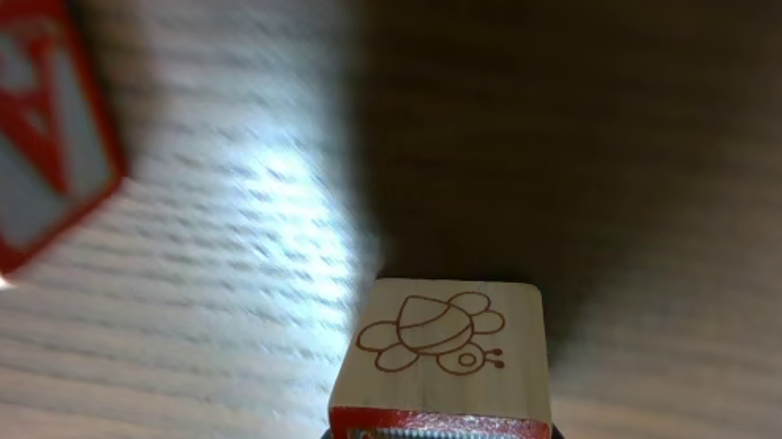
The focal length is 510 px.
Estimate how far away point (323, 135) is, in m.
0.075
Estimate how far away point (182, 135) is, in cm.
7.6
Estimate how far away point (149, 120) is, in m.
0.075
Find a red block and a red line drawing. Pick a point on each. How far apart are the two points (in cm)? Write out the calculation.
Red block: at (27, 155), depth ≈ 6.3 cm
Red line drawing: at (438, 324), depth ≈ 8.1 cm
Gap across the image ≈ 5.6 cm
Depth gap = 8.1 − 6.3 = 1.8 cm
Total distance = √(gap across the image² + depth gap²) = √(5.6² + 1.8²) = 5.9 cm
